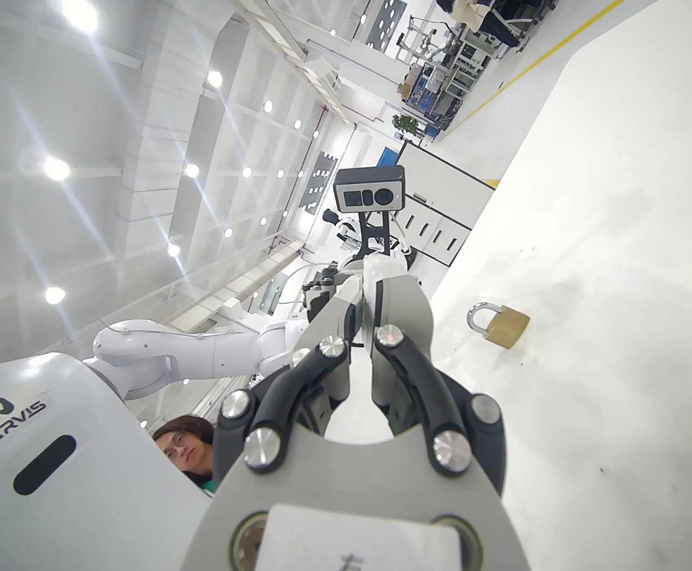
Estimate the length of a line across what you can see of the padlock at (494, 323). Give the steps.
True span ≈ 4.5 cm
Edges: (487, 340), (504, 304)
Span in the image = sqrt((504 - 487)^2 + (340 - 304)^2) = 40 px
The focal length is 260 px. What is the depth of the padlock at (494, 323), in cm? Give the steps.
Depth = focal length * true span / span in the image = 260 * 4.5 / 40 = 29.2 cm
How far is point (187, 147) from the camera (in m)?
3.514
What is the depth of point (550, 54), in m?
2.524
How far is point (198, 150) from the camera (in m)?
3.662
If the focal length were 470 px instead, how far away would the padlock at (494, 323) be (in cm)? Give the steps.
Depth = focal length * true span / span in the image = 470 * 4.5 / 40 = 52.9 cm
